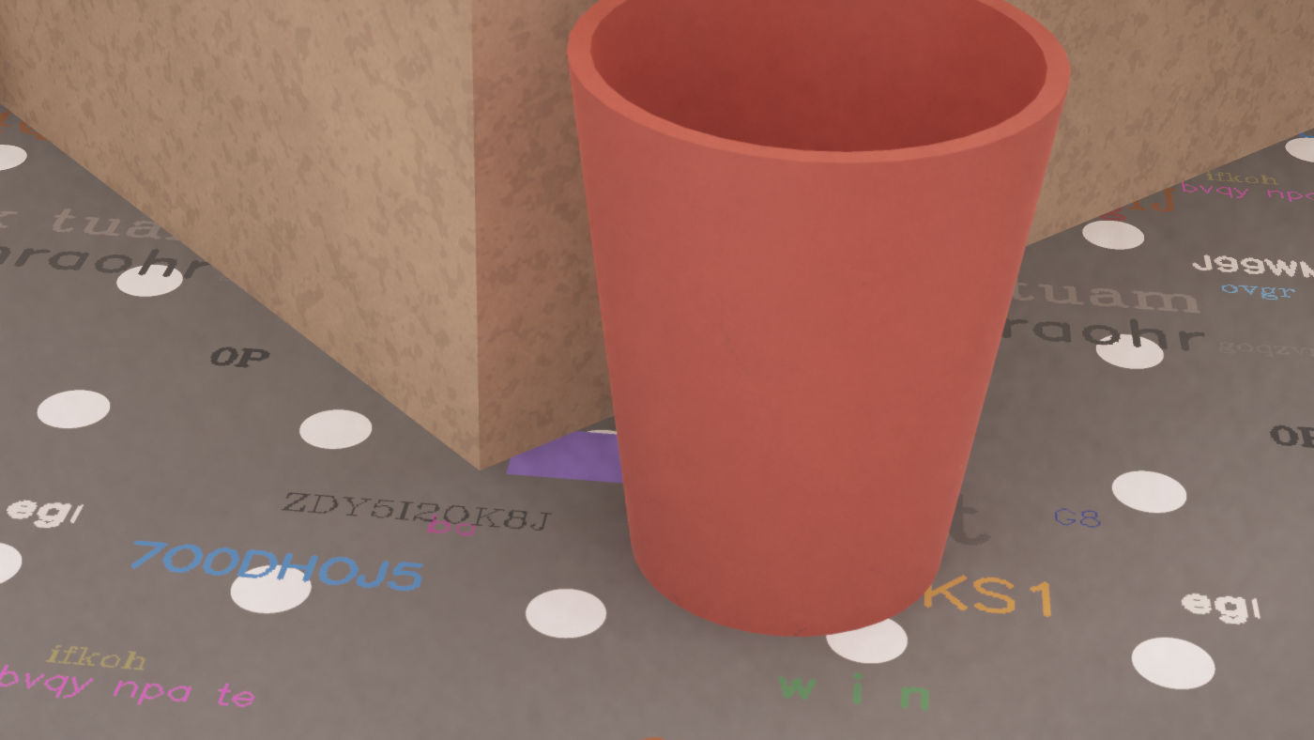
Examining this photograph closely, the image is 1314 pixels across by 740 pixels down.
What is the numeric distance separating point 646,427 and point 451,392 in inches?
2.06

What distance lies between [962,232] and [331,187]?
120mm

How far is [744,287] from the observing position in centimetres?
29.2

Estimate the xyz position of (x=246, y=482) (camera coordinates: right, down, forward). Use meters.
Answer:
(-0.063, 0.017, 0.357)

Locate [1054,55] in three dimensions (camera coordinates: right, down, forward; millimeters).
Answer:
(52, -41, 307)

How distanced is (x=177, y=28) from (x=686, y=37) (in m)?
0.108

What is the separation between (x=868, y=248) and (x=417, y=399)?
107 millimetres

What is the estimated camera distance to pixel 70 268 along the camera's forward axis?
1.353 ft

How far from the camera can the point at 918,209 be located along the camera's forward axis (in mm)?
285

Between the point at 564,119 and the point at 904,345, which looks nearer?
the point at 904,345

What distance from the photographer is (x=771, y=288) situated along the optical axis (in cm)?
29.1

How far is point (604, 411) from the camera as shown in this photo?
374 mm

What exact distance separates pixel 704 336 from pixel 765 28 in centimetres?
5.8

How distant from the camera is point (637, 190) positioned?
0.293m

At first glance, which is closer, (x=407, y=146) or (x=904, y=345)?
(x=904, y=345)

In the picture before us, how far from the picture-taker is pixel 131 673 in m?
0.317

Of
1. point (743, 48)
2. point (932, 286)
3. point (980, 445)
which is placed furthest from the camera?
point (980, 445)

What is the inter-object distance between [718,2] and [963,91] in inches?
1.45

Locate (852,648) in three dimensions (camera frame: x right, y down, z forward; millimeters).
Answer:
(27, 39, 325)

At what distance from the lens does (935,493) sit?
0.321 meters

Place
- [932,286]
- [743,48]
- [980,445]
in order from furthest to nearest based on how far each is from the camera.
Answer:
[980,445], [743,48], [932,286]

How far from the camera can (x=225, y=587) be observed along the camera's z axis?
13.14 inches
